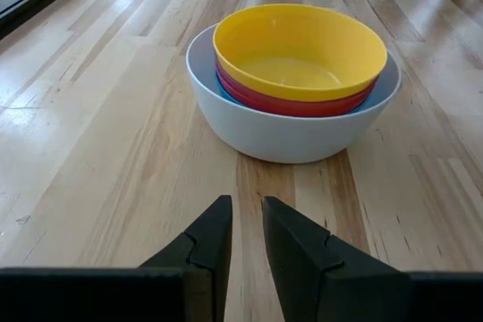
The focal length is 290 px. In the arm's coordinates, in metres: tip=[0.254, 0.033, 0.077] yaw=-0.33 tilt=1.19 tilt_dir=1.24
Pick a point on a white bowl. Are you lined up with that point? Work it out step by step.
White bowl: at (283, 139)
Where the gripper would land if lowered straight down: (241, 298)
Gap right in the image ≈ 0.029 m
Gap up in the image ≈ 0.082 m
Image right, in the arm's axes = (cos(yaw), sin(yaw)) = (cos(-0.33), sin(-0.33)) = (0.946, -0.324)
Image up, in the arm's axes = (-sin(yaw), cos(yaw)) = (0.324, 0.946)
Move = gap right × image right + gap up × image up = 0.029 × (0.946, -0.324) + 0.082 × (0.324, 0.946) = (0.054, 0.068) m
Target = tip + move = (0.254, 0.033) + (0.054, 0.068) = (0.308, 0.101) m
Distance to move = √(0.054² + 0.068²) = 0.087 m
Lined up (within 0.02 m)? 0.087 ≥ 0.02, so no
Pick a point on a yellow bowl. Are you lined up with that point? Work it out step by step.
Yellow bowl: at (300, 49)
Where the gripper would land if lowered straight down: (241, 298)
Gap right in the image ≈ 0.057 m
Gap up in the image ≈ 0.188 m
Image right, in the arm's axes = (cos(yaw), sin(yaw)) = (cos(-0.33), sin(-0.33)) = (0.946, -0.324)
Image up, in the arm's axes = (-sin(yaw), cos(yaw)) = (0.324, 0.946)
Move = gap right × image right + gap up × image up = 0.057 × (0.946, -0.324) + 0.188 × (0.324, 0.946) = (0.115, 0.159) m
Target = tip + move = (0.254, 0.033) + (0.115, 0.159) = (0.369, 0.192) m
Distance to move = √(0.115² + 0.159²) = 0.196 m
Lined up (within 0.02 m)? 0.196 ≥ 0.02, so no
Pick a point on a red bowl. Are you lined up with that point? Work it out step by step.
Red bowl: at (292, 105)
Where the gripper would land if lowered straight down: (241, 298)
Gap right in the image ≈ 0.032 m
Gap up in the image ≈ 0.086 m
Image right, in the arm's axes = (cos(yaw), sin(yaw)) = (cos(-0.33), sin(-0.33)) = (0.946, -0.324)
Image up, in the arm's axes = (-sin(yaw), cos(yaw)) = (0.324, 0.946)
Move = gap right × image right + gap up × image up = 0.032 × (0.946, -0.324) + 0.086 × (0.324, 0.946) = (0.058, 0.071) m
Target = tip + move = (0.254, 0.033) + (0.058, 0.071) = (0.312, 0.104) m
Distance to move = √(0.058² + 0.071²) = 0.092 m
Lined up (within 0.02 m)? 0.092 ≥ 0.02, so no
